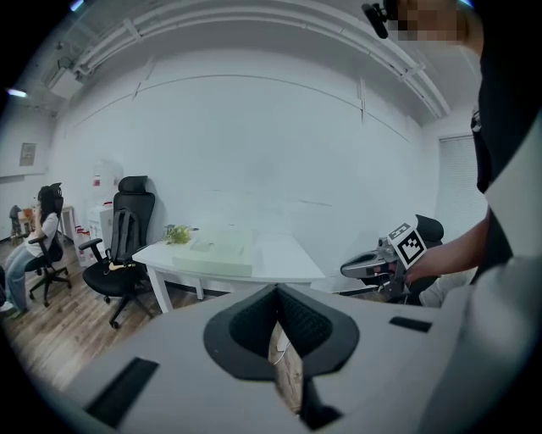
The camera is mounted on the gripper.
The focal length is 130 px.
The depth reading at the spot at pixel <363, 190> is 110.4 cm.
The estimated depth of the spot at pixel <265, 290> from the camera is 9.6 cm.
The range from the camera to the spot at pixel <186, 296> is 104.5 cm.
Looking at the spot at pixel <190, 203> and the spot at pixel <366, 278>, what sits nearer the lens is the spot at pixel <366, 278>.
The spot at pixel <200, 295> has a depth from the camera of 106.3 cm.
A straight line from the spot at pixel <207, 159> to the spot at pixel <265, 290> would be 110.3 cm long.
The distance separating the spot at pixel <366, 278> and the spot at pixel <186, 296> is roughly 151.3 cm.
